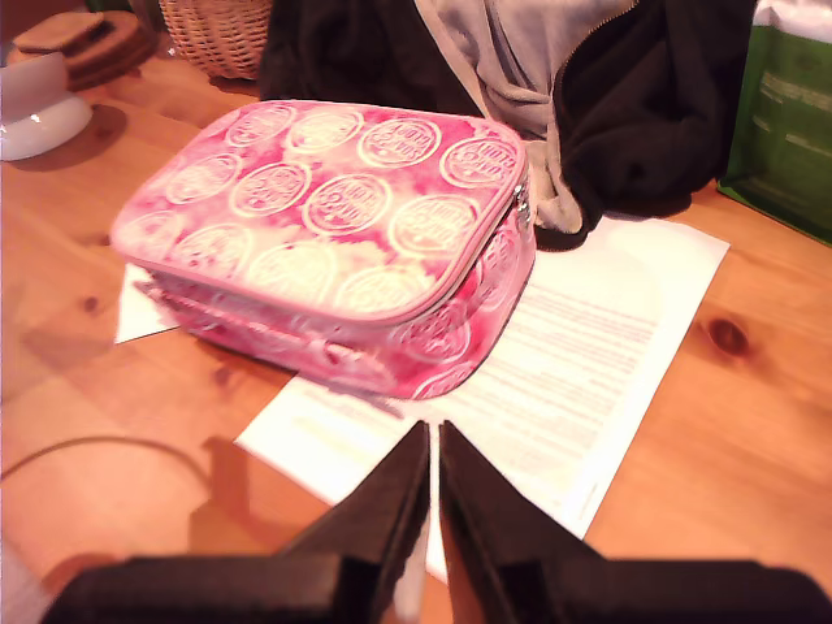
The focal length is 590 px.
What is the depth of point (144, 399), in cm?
40.8
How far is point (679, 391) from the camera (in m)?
0.346
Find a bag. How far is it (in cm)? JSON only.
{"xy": [345, 243], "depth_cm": 33.6}
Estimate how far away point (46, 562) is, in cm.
33.7
